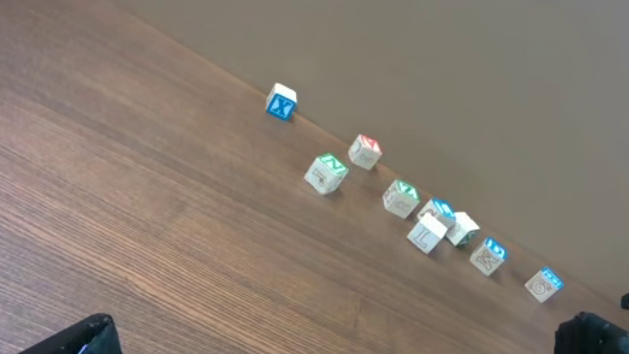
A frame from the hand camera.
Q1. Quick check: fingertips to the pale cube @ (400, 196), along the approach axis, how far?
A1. Along the tool axis, the pale cube @ (400, 196) sits beyond the tool tip by 15.8 in.

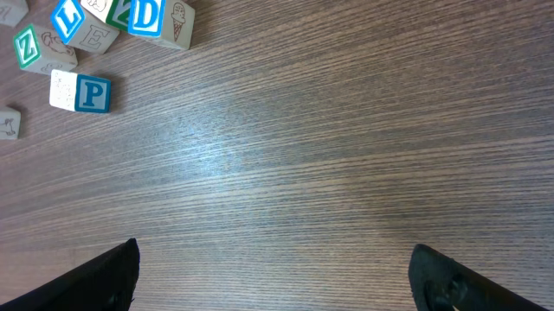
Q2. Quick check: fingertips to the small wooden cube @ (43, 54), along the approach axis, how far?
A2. Along the tool axis, the small wooden cube @ (43, 54) sits beyond the tool tip by 6.7 in.

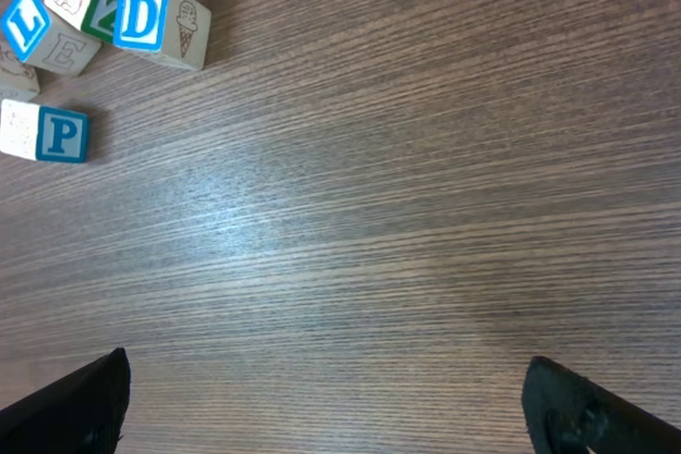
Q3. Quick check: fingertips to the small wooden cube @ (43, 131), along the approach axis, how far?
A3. Along the tool axis, the small wooden cube @ (43, 131) sits beyond the tool tip by 5.8 in.

